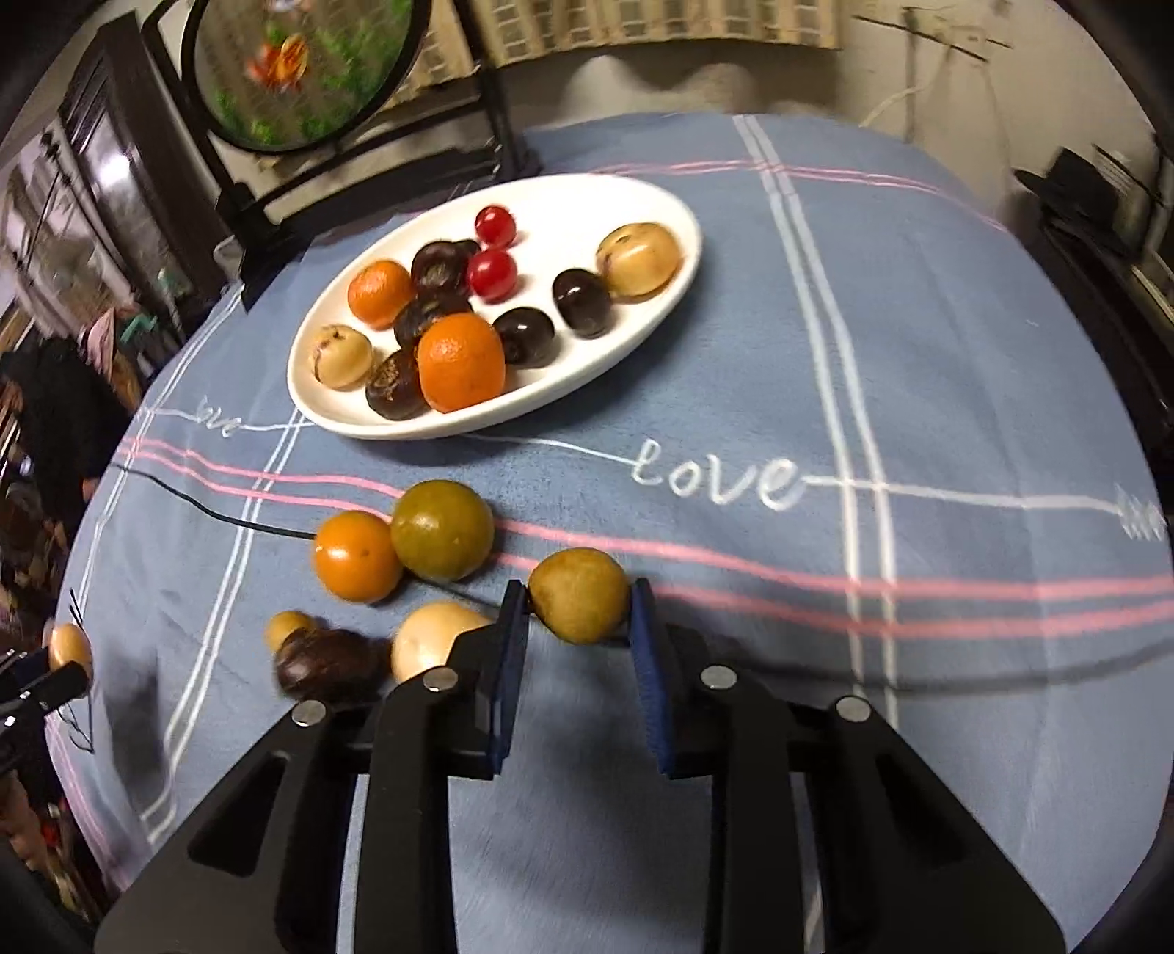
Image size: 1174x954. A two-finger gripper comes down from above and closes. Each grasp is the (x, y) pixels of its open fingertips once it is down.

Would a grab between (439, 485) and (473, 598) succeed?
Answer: Yes

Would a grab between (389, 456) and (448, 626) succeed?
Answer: No

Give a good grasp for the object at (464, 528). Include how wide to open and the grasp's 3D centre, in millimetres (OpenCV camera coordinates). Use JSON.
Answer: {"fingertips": [[393, 491], [401, 630]], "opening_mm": 63, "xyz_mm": [-75, 31, 169]}

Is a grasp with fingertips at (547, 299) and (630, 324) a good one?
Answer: Yes

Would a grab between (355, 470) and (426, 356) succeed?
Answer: Yes

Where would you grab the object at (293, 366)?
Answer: [[294, 416], [384, 329]]

